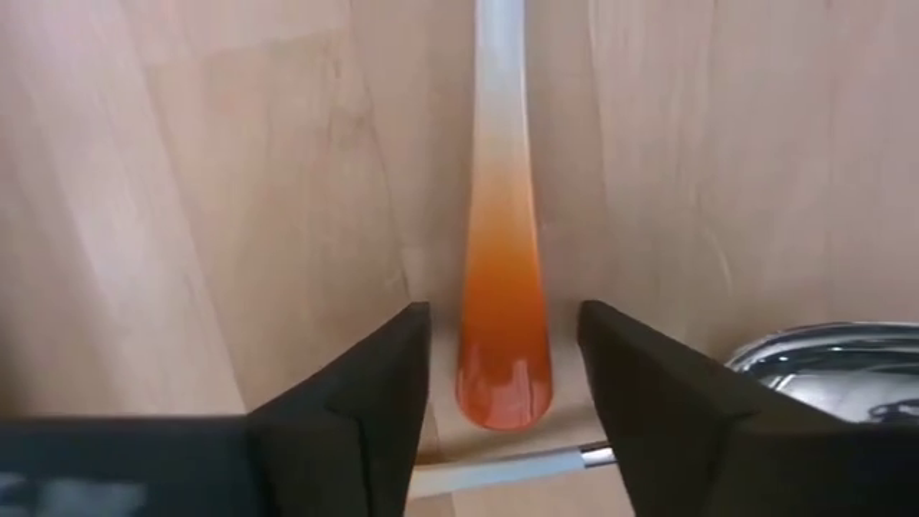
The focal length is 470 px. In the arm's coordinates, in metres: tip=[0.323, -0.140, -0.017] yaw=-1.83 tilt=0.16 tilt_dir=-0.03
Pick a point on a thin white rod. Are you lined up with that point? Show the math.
Thin white rod: pixel (503, 467)
Where the gripper would land: (502, 335)
Offset right in the picture ~ 0.001 m
Offset up in the picture ~ -0.027 m
Picture right, in the arm's axes = (cos(yaw), sin(yaw)) = (cos(-1.83), sin(-1.83)) = (-0.256, -0.967)
Picture up, in the arm's axes = (-sin(yaw), cos(yaw)) = (0.967, -0.256)
Move = offset right * picture right + offset up * picture up = 0.001 * (-0.256, -0.967) + (-0.027) * (0.967, -0.256) = (-0.026, 0.006) m
Goal = tip + move = (0.323, -0.140) + (-0.026, 0.006) = (0.297, -0.134) m
Distance to move = sqrt((-0.026)**2 + 0.006**2) = 0.027 m
Lined up (within 0.02 m)? 0.027 >= 0.02, so no
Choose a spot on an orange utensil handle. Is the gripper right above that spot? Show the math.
Orange utensil handle: pixel (503, 331)
Where the gripper would land: (502, 335)
Offset right in the picture ~ 0.000 m
Offset up in the picture ~ 0.008 m
Picture right, in the arm's axes = (cos(yaw), sin(yaw)) = (cos(-1.83), sin(-1.83)) = (-0.256, -0.967)
Picture up, in the arm's axes = (-sin(yaw), cos(yaw)) = (0.967, -0.256)
Move = offset right * picture right + offset up * picture up = 0.000 * (-0.256, -0.967) + 0.008 * (0.967, -0.256) = (0.008, -0.002) m
Goal = tip + move = (0.323, -0.140) + (0.008, -0.002) = (0.331, -0.142) m
Distance to move = sqrt(0.008**2 + (-0.002)**2) = 0.008 m
Lined up (within 0.02 m)? 0.008 < 0.02, so yes
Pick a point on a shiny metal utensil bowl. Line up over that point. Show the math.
Shiny metal utensil bowl: pixel (833, 365)
Where the gripper would land: (502, 335)
Offset right in the picture ~ 0.066 m
Offset up in the picture ~ 0.000 m
Picture right, in the arm's axes = (cos(yaw), sin(yaw)) = (cos(-1.83), sin(-1.83)) = (-0.256, -0.967)
Picture up, in the arm's axes = (-sin(yaw), cos(yaw)) = (0.967, -0.256)
Move = offset right * picture right + offset up * picture up = 0.066 * (-0.256, -0.967) + 0.000 * (0.967, -0.256) = (-0.017, -0.064) m
Goal = tip + move = (0.323, -0.140) + (-0.017, -0.064) = (0.306, -0.204) m
Distance to move = sqrt((-0.017)**2 + (-0.064)**2) = 0.066 m
Lined up before the move (within 0.02 m)? 0.066 >= 0.02, so no
